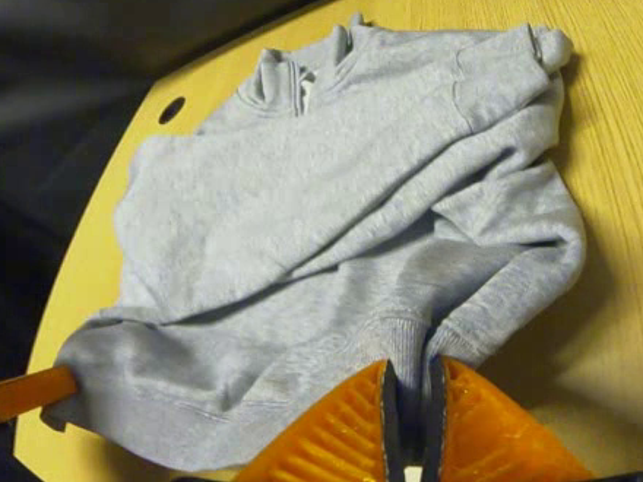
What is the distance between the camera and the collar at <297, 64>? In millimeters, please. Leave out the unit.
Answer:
479
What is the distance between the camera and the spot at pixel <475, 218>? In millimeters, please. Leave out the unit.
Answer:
239
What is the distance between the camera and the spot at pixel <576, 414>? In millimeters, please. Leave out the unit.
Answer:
188
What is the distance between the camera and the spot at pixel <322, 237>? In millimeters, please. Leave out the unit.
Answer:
287
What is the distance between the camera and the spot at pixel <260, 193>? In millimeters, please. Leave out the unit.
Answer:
351
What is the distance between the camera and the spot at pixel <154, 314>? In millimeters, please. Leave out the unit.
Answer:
354
